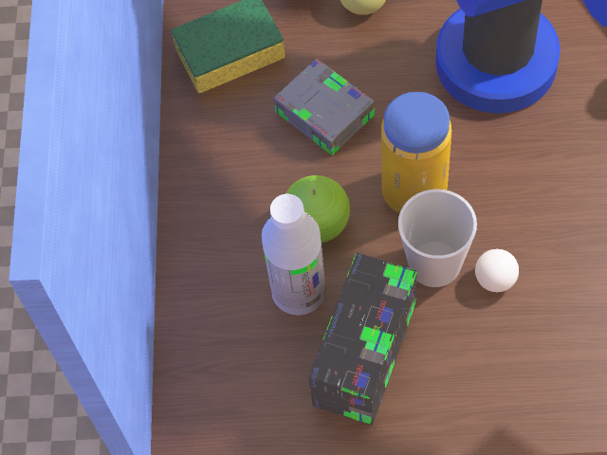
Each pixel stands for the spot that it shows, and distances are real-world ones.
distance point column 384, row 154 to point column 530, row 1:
0.2 meters.
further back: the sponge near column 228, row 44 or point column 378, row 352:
The sponge near column 228, row 44.
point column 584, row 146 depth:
1.4 meters.
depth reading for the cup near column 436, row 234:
1.4 meters.
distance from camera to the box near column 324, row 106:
1.4 meters.
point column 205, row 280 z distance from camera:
1.4 meters.
